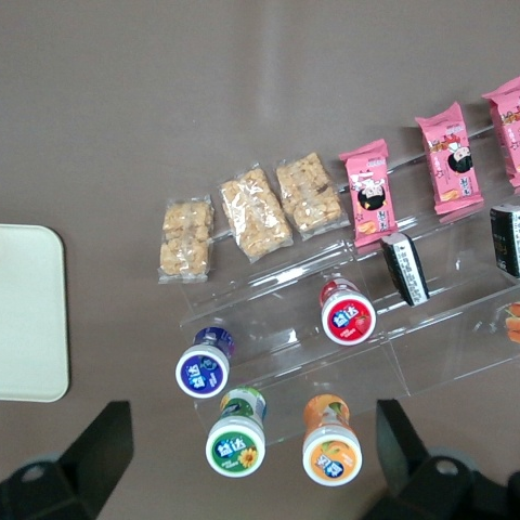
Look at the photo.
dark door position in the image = no dark door in this image
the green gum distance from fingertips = 25.5 centimeters
